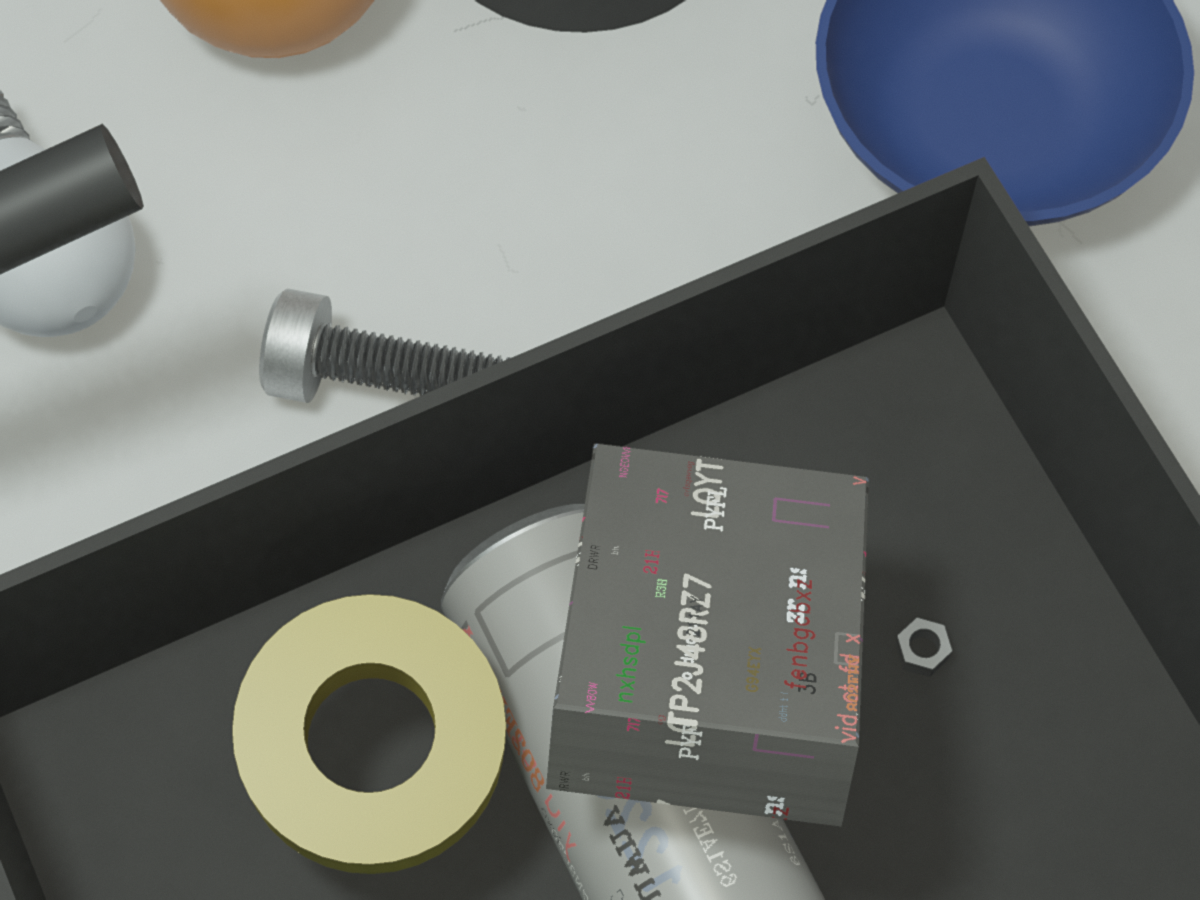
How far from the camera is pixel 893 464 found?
0.698m

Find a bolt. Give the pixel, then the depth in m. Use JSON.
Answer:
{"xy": [349, 354], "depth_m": 0.692}

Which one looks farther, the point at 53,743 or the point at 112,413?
the point at 112,413

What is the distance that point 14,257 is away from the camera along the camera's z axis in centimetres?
58.1

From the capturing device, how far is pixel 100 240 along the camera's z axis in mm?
686

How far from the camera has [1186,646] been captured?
2.139 ft

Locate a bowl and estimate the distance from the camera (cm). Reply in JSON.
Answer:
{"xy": [1009, 92], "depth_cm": 74.9}

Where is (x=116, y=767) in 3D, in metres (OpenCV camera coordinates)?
(-0.127, 0.083, 0.661)

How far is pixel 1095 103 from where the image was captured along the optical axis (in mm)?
745

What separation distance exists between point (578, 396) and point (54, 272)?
14.7 cm

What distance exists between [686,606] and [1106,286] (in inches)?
8.30

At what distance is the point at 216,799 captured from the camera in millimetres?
658

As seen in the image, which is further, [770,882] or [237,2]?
[237,2]

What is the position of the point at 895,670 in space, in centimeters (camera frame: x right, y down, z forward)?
(7.9, 5.9, 67.3)

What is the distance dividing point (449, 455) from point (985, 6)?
0.753ft

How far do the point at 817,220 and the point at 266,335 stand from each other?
0.166 meters

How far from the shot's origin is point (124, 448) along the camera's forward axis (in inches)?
27.71

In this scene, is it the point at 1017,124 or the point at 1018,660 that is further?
the point at 1017,124

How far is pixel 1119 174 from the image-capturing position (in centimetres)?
72.0
